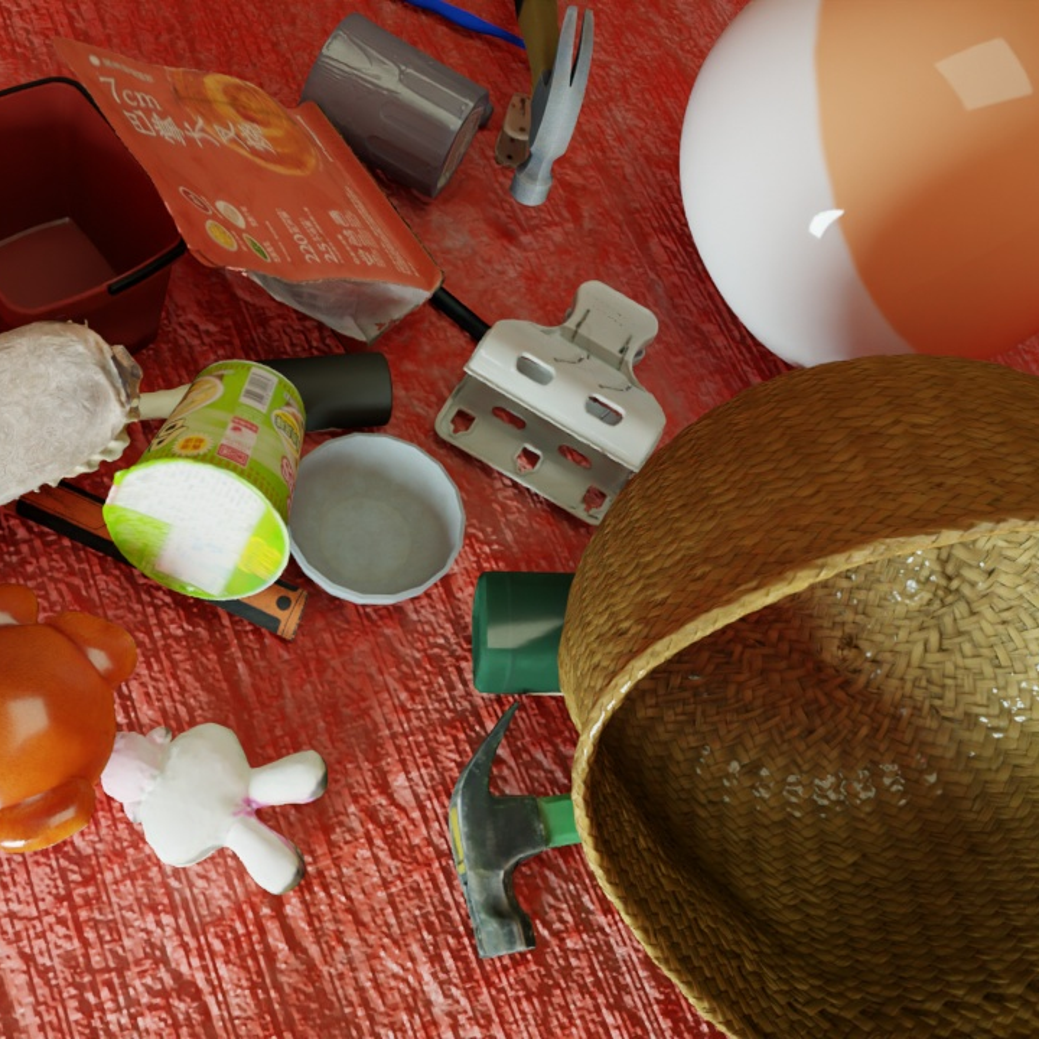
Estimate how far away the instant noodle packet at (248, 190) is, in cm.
75.2
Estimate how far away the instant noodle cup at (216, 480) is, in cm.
71.9
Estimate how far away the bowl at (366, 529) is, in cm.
77.3
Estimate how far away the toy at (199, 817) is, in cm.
69.5
